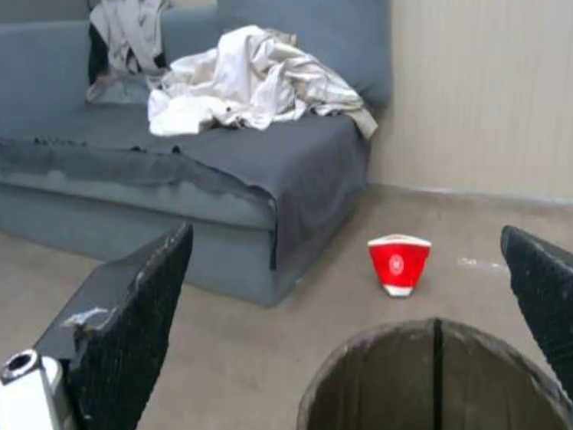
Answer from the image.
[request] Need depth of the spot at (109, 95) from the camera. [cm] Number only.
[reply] 169.4
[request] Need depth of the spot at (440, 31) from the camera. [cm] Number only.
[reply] 127.8
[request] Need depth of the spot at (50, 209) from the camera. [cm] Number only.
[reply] 128.6
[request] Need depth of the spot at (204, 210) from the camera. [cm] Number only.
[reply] 91.4
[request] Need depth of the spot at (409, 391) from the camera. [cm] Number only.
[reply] 44.1
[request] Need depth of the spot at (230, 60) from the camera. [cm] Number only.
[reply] 117.6
